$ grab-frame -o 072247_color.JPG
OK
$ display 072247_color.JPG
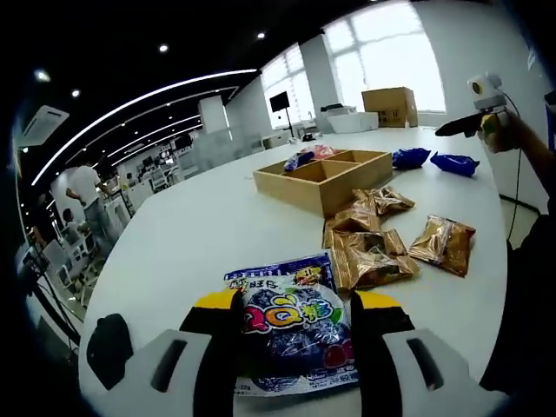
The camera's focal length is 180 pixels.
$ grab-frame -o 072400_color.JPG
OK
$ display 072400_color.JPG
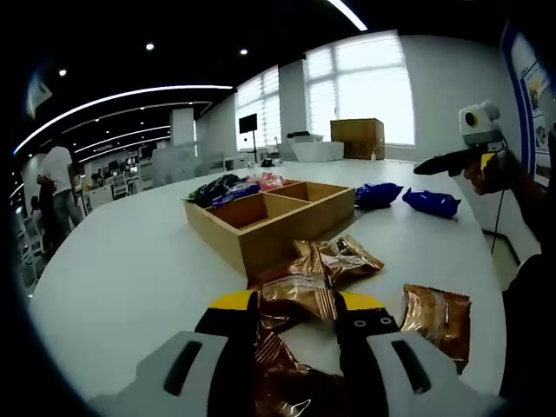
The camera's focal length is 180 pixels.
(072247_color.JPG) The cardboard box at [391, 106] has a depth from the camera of 1.33m.
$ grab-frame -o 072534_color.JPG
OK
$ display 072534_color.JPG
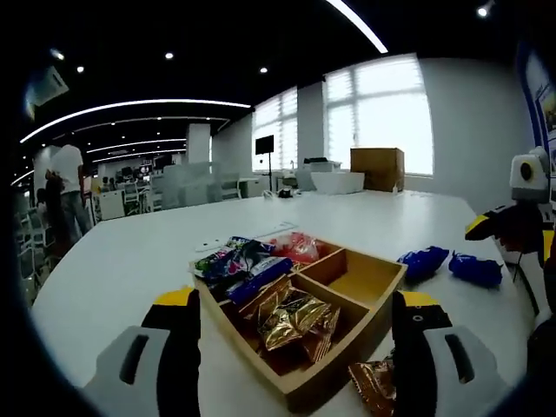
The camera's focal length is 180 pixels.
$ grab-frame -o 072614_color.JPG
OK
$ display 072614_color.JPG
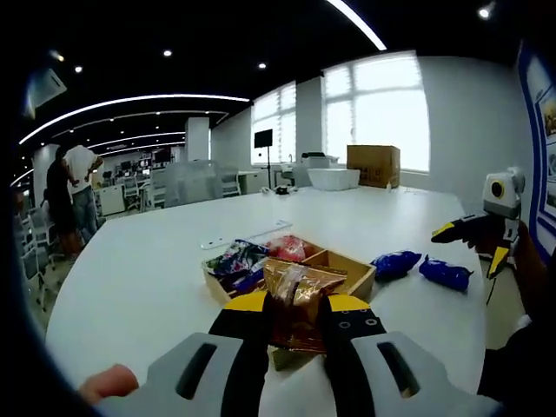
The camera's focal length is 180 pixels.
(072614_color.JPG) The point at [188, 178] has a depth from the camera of 1.15m.
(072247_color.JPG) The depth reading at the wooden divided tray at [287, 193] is 0.29m.
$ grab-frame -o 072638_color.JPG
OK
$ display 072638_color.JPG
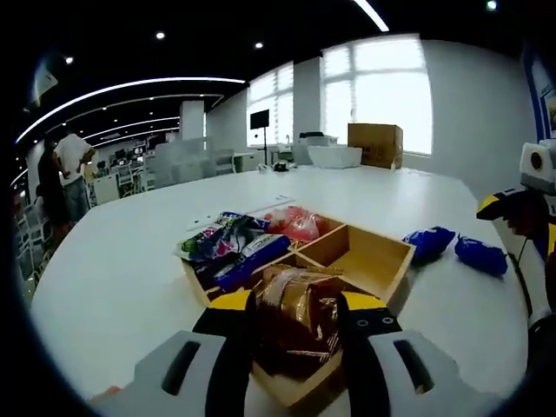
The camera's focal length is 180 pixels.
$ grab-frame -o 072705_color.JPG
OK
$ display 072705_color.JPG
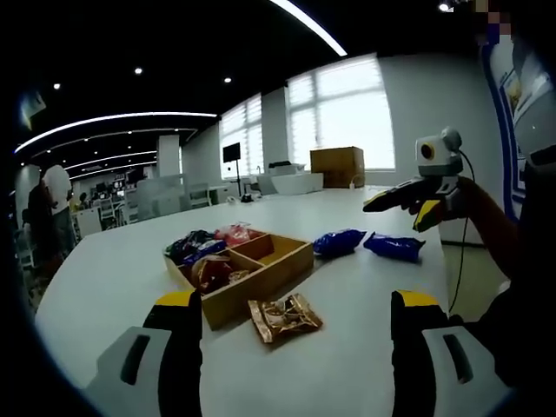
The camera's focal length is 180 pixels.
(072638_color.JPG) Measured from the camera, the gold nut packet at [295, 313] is 0.09m away.
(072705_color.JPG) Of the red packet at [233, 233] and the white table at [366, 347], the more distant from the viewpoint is the red packet.
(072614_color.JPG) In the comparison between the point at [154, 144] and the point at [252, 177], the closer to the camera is the point at [252, 177].
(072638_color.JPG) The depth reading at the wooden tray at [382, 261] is 0.21m.
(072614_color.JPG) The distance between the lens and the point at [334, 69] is 2.45m.
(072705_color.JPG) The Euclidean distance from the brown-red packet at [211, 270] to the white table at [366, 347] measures 0.20m.
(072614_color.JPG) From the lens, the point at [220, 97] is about 3.41m away.
